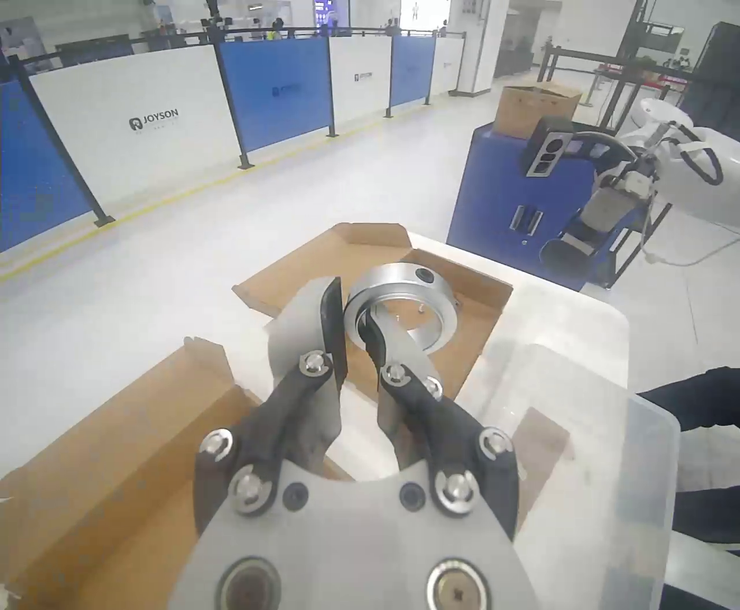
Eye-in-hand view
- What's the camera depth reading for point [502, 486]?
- Approximately 0.06 m.
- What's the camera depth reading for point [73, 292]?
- Approximately 1.70 m.
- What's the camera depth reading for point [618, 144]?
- Approximately 0.30 m.
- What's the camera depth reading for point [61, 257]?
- Approximately 1.99 m.
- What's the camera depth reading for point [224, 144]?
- Approximately 2.88 m.
